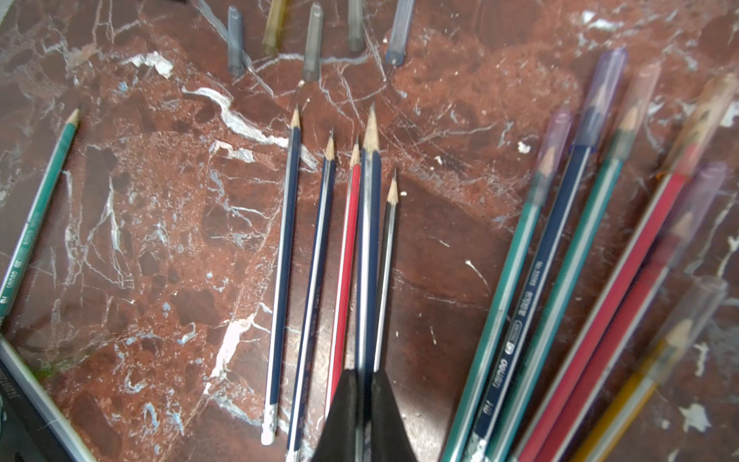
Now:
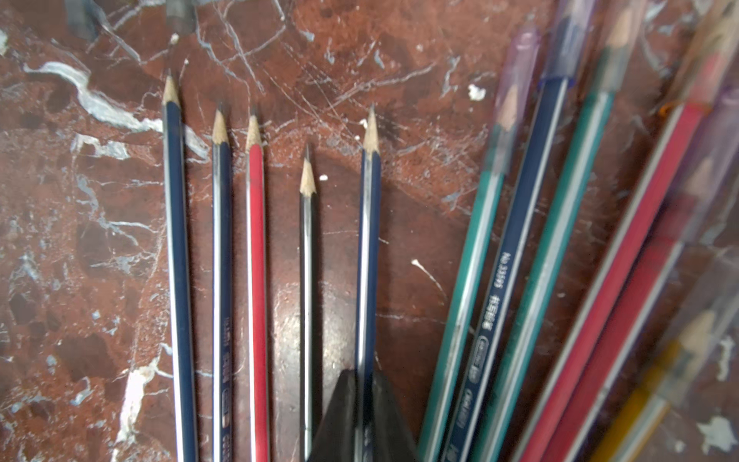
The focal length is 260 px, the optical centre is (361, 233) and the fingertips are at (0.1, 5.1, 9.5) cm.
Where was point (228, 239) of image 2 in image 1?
[326, 229]
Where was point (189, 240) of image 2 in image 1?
[294, 227]
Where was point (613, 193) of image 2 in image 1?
[620, 229]
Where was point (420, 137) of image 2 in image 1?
[479, 173]
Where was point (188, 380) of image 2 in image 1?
[280, 332]
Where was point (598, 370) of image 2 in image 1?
[602, 358]
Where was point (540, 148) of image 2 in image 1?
[569, 191]
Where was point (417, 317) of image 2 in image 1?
[466, 304]
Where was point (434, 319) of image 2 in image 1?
[480, 307]
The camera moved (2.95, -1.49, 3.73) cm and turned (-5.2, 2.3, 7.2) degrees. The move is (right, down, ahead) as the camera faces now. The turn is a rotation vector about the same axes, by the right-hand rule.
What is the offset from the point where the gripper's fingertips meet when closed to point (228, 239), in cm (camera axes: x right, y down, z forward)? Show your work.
Same point in image 1: (326, 229)
Lens distortion: small
With the camera's turn undone = (326, 229) rotated by (5.2, -2.3, -7.2) degrees = (313, 210)
Parallax in x = 313 - 228 = 85 px
Pixels from centre = 313 - 361 = -48 px
Depth = (focal length · move right - pixels from centre · move ahead) / parallax = (260 · 2.95 - (-48) · 3.73) / 85 = (767 - (-179.04)) / 85 = 946.04 / 85 = 11.1 cm
Right of the camera = (x - centre x) · depth / focal length = (228 - 361) · 11.1 / 260 = -5.7 cm
Down from the camera = (y - centre y) · depth / focal length = (239 - 233) · 11.1 / 260 = 0.3 cm
From the fingertips = (right, down, depth) - fingertips = (-5.7, 0.3, 11.1) - (0.1, 5.1, 9.5) = (-5.8, -4.8, 1.6) cm
Between the fingers? no
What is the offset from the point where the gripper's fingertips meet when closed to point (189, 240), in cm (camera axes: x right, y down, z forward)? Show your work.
Same point in image 1: (294, 227)
Lens distortion: small
With the camera's turn undone = (294, 227) rotated by (5.2, -2.3, -7.2) degrees = (281, 212)
Parallax in x = 281 - 189 = 92 px
Pixels from centre = 281 - 361 = -80 px
Depth = (focal length · move right - pixels from centre · move ahead) / parallax = (260 · 2.95 - (-80) · 3.73) / 92 = (767 - (-298.4)) / 92 = 1065.4 / 92 = 11.6 cm
Right of the camera = (x - centre x) · depth / focal length = (189 - 361) · 11.6 / 260 = -7.7 cm
Down from the camera = (y - centre y) · depth / focal length = (240 - 233) · 11.6 / 260 = 0.3 cm
From the fingertips = (right, down, depth) - fingertips = (-7.7, 0.3, 11.6) - (0.1, 5.1, 9.5) = (-7.8, -4.8, 2.1) cm
Between the fingers? no
